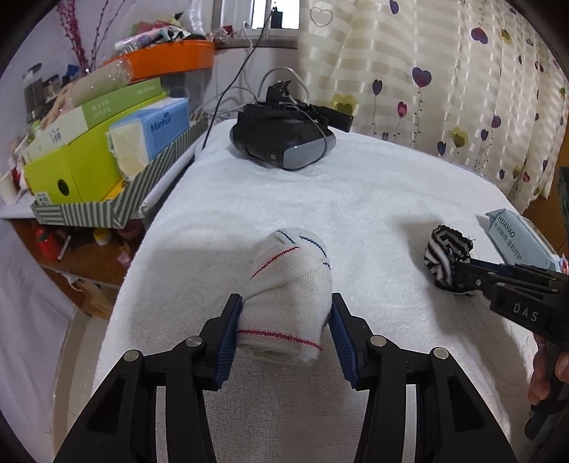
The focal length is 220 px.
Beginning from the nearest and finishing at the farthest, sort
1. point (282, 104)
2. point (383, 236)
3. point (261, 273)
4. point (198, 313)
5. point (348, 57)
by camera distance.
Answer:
1. point (261, 273)
2. point (198, 313)
3. point (383, 236)
4. point (282, 104)
5. point (348, 57)

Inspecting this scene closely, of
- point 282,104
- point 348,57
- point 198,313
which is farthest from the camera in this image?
point 348,57

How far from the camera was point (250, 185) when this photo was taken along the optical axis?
23.1 cm

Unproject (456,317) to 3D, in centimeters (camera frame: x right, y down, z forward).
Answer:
(14.6, 6.4, 13.5)

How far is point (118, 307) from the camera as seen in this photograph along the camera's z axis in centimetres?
11.9

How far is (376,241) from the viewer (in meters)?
0.188

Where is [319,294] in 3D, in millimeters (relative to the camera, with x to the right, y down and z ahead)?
(17, 25, 100)

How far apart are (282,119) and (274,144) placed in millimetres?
33

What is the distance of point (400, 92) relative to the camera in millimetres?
442

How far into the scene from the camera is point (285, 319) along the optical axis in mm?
90

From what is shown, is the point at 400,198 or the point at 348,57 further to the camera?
the point at 348,57

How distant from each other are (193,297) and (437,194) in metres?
0.347

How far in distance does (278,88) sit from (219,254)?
0.201 m

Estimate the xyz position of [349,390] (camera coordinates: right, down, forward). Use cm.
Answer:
(3.8, 8.6, 10.2)

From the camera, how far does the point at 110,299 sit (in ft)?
1.878

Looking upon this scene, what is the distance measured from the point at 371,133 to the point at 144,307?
0.622 m

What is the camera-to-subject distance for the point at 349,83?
41.5cm

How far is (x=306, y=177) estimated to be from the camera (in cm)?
25.1

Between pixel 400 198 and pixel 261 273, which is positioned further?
pixel 400 198

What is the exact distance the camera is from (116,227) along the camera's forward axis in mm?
182

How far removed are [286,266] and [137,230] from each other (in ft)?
1.818

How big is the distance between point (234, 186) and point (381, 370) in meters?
0.217

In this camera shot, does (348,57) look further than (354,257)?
Yes
